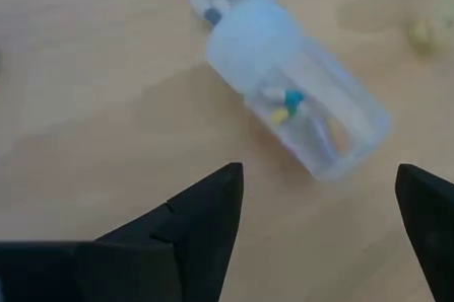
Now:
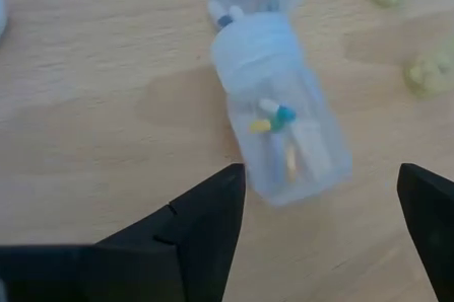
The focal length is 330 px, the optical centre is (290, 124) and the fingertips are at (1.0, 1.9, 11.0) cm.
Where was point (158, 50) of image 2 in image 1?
[149, 55]
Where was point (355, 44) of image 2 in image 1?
[353, 12]
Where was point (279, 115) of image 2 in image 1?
[288, 101]
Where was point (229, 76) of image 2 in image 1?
[230, 71]
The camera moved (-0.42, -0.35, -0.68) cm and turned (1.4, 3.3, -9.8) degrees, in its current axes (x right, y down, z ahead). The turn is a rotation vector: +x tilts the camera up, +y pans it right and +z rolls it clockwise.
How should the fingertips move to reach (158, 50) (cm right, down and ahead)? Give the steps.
In image 1: (149, 55)
Lens distortion: small
Without the rotation = (149, 55) rotated by (-1.4, -3.3, 9.8) degrees = (140, 37)
Parallax in x = 140 - 158 = -18 px
Pixels from centre = 140 - 290 = -150 px
Depth = (focal length * move right - pixels from centre * move ahead) / parallax = (330 * (-0.42) - (-150) * (-0.68)) / (-18) = (-138.6 - 102) / (-18) = -240.6 / (-18) = 13.4 cm
Right of the camera = (x - centre x) * depth / focal length = (158 - 290) * 13.4 / 330 = -5.4 cm
Down from the camera = (y - centre y) * depth / focal length = (50 - 124) * 13.4 / 330 = -3.0 cm
Offset = (right, down, depth) - fingertips = (-5.4, -3.0, 13.4) - (1.0, 1.9, 11.0) = (-6.4, -4.9, 2.4) cm
Would closing now pinch that exact spot? no
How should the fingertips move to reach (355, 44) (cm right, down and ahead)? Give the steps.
In image 1: (353, 12)
Lens distortion: small
Without the rotation = (353, 12) rotated by (-1.4, -3.3, 9.8) degrees = (350, 33)
Parallax in y = 33 - 44 = -11 px
Pixels from centre = 33 - 124 = -91 px
Depth = (focal length * move down - pixels from centre * move ahead) / parallax = (330 * (-0.35) - (-91) * (-0.68)) / (-11) = (-115.5 - 61.88) / (-11) = -177.38 / (-11) = 16.1 cm
Right of the camera = (x - centre x) * depth / focal length = (355 - 290) * 16.1 / 330 = 3.2 cm
Down from the camera = (y - centre y) * depth / focal length = (44 - 124) * 16.1 / 330 = -3.9 cm
Offset = (right, down, depth) - fingertips = (3.2, -3.9, 16.1) - (1.0, 1.9, 11.0) = (2.2, -5.8, 5.1) cm
Would closing now pinch that exact spot? no
